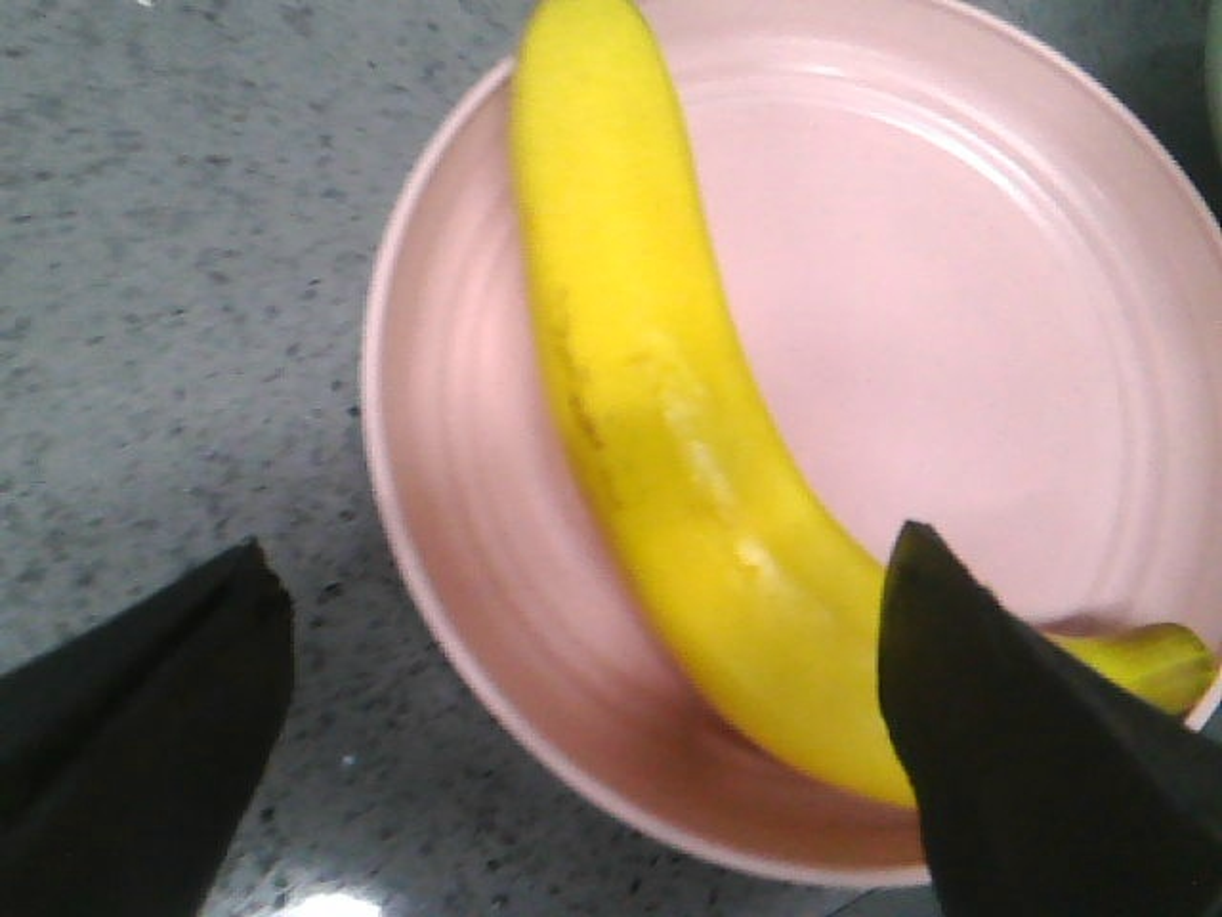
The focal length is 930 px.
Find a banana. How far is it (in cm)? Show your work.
Location: (650, 383)
Edges: (522, 41), (844, 788)
Apparent size = sqrt((844 - 522)^2 + (788 - 41)^2) = 813 px
Physical size: about 15.5 cm
Depth = focal length * physical size / apparent size = 930 * 15.5 / 813 = 17.7 cm
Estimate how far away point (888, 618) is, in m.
0.108
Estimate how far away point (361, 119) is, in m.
0.225
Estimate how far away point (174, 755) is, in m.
0.080
